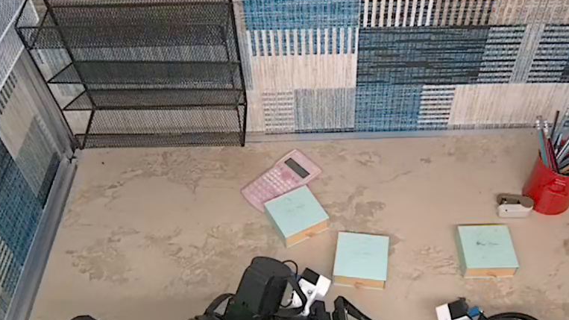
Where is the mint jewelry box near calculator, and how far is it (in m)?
(296, 216), 1.059 m
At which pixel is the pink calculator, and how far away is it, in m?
(293, 170), 1.147 m
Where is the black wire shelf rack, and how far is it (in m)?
(115, 57), 1.107 m
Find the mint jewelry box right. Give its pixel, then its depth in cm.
(485, 251), 100.7 cm
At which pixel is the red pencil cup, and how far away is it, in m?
(550, 192), 1.039 m
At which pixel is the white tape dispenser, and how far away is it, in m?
(508, 206), 1.084 m
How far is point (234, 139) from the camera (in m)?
1.08
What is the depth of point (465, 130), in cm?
128.2
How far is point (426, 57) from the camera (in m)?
1.13
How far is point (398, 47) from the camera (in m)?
1.11
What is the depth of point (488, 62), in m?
1.15
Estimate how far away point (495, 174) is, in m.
1.17
